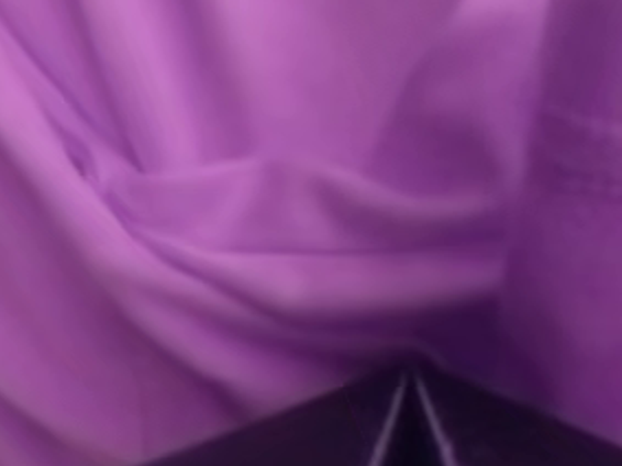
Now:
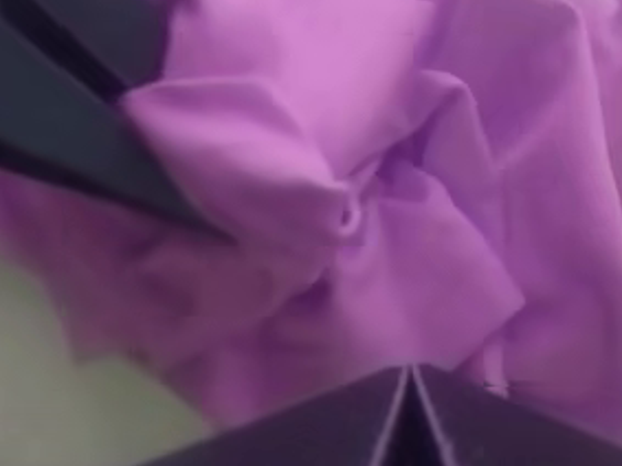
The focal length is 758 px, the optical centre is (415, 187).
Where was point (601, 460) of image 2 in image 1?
on the gripper
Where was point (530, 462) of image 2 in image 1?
on the gripper
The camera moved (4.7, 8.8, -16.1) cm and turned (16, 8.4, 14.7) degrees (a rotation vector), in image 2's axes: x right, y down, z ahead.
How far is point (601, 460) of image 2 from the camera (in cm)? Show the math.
Match in image 1: it moves with the camera, so can't triangulate
Estimated depth ≈ 6.4 cm
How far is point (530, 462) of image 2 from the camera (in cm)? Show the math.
Match in image 1: it moves with the camera, so can't triangulate
Estimated depth ≈ 6.3 cm
